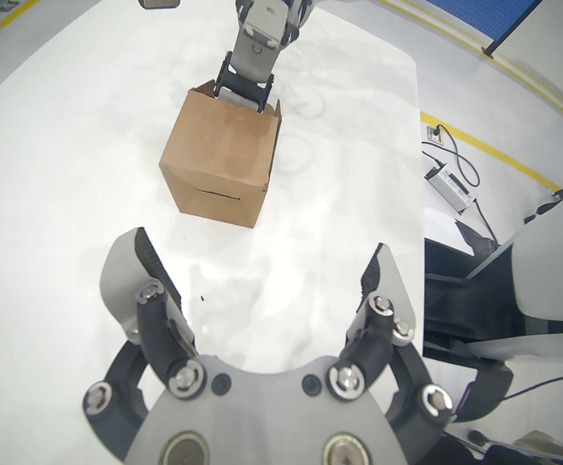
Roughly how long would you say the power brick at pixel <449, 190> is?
29.1 cm.
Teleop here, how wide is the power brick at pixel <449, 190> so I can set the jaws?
It's about 12.8 cm across.
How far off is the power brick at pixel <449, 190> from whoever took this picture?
The power brick at pixel <449, 190> sits about 114.4 cm away.
